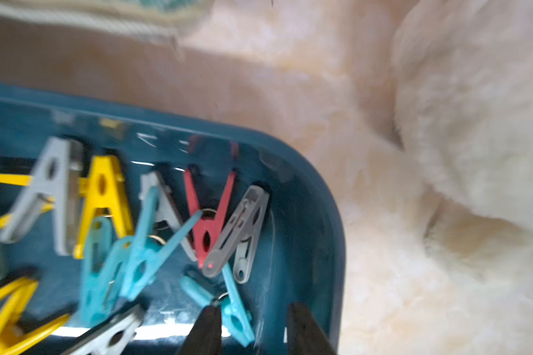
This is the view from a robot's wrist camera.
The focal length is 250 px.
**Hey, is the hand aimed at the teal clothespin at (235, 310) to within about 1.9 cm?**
No

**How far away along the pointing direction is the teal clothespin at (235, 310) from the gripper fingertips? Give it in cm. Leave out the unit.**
4.1

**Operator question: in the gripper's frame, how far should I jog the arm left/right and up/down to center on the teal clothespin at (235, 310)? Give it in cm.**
left by 1.1 and down by 4.5

